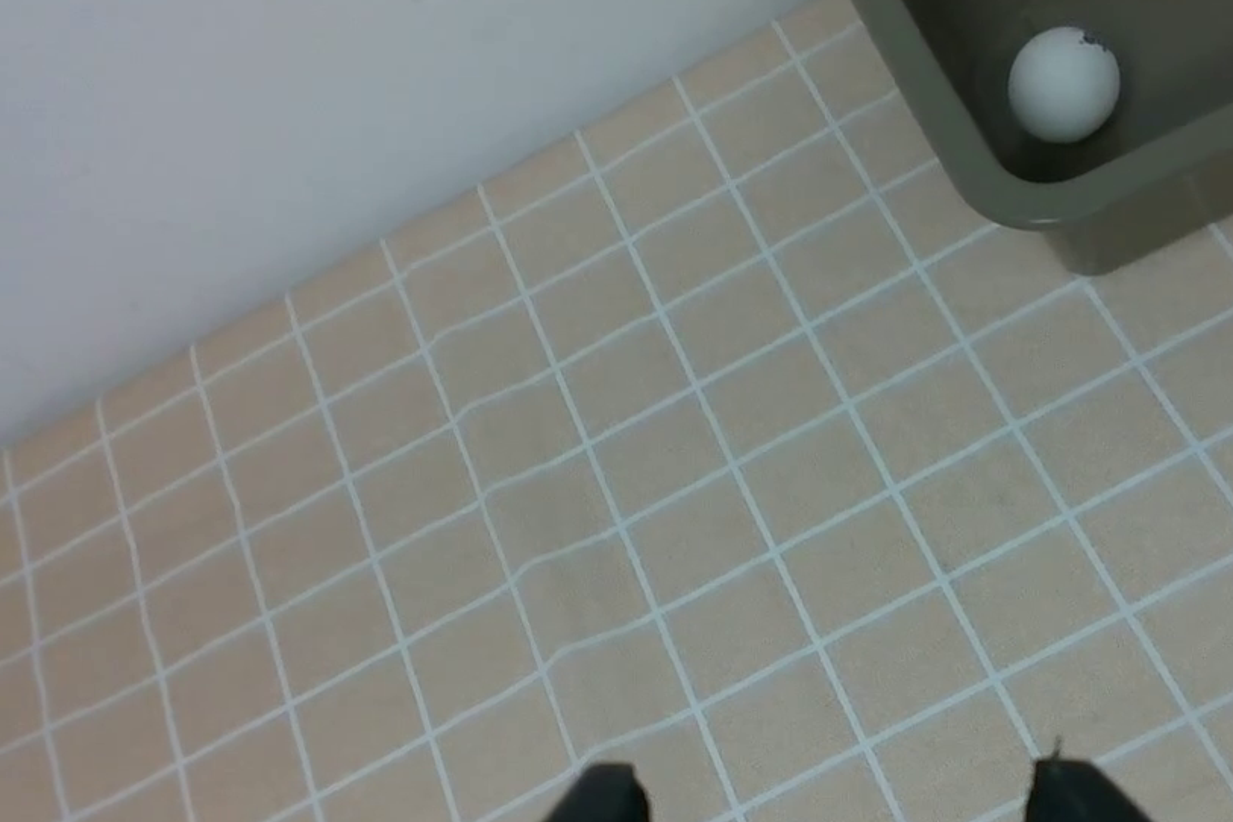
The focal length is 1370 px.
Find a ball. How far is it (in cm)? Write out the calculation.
Location: (1063, 82)
Endpoints: (1019, 53), (1104, 119)
Span in the image = √((1104 − 1019)² + (119 − 53)²) = 108 px
True span ≈ 3.9 cm
Depth = focal length × true span / span in the image = 1370 × 3.9 / 108 = 49.5 cm
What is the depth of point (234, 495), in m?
0.561
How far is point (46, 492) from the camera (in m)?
0.589
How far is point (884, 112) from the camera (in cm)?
54.8
